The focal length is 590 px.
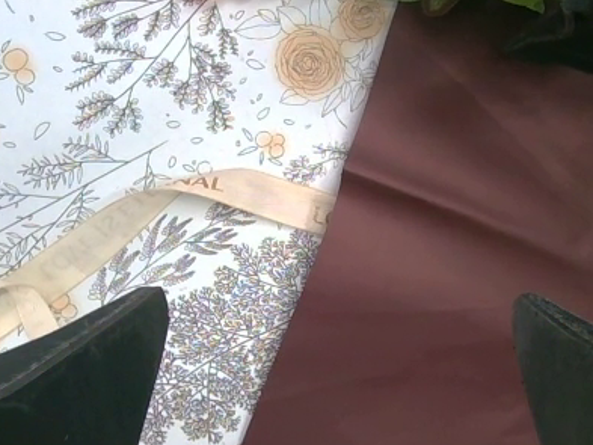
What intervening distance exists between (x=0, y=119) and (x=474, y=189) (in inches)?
10.40

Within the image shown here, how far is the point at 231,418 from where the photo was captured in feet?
1.109

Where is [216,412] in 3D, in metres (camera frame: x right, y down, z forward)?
(-0.045, 0.108, 0.337)

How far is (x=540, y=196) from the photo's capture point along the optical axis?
0.348 m

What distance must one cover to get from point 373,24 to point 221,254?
15.8 centimetres

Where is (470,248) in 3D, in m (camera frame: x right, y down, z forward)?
(0.103, 0.015, 0.343)

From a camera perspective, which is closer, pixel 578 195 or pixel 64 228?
pixel 64 228

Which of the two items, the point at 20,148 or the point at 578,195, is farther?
the point at 578,195

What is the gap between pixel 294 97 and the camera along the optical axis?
33.8 centimetres

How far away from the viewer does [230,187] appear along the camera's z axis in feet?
1.067

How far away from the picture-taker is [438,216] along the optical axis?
340 millimetres

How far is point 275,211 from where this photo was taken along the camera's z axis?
333mm

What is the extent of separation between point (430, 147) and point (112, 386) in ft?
0.857

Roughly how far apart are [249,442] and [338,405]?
0.055 metres

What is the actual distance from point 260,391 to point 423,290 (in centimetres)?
11.0

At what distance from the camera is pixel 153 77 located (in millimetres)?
331

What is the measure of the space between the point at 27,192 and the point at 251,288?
0.130 m

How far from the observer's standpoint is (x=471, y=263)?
34.3 cm

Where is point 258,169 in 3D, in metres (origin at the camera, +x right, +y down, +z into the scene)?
(-0.021, -0.030, 0.337)

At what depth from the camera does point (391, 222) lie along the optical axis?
337 millimetres
